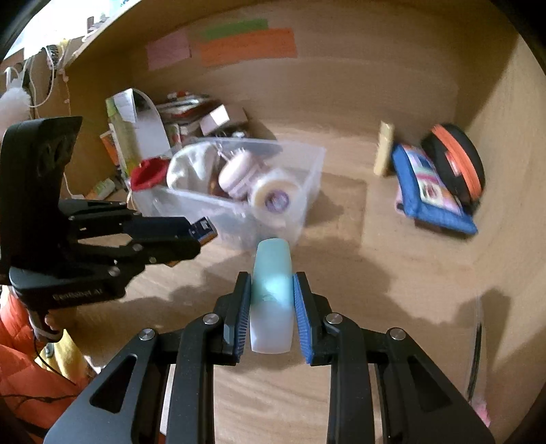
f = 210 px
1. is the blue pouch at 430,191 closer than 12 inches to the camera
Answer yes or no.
Yes
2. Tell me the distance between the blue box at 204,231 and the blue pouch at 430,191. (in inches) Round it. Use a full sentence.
Between the blue box at 204,231 and the blue pouch at 430,191, the distance is 11 inches.
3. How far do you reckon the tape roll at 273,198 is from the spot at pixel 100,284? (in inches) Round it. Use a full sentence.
A straight line from the tape roll at 273,198 to the spot at pixel 100,284 would be 8 inches long.
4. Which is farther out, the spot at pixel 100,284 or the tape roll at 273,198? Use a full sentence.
As for the spot at pixel 100,284 and the tape roll at 273,198, the farther away is the tape roll at 273,198.
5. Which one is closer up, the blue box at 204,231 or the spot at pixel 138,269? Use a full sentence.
In this photo, of the blue box at 204,231 and the spot at pixel 138,269, the one closer to the camera is the spot at pixel 138,269.
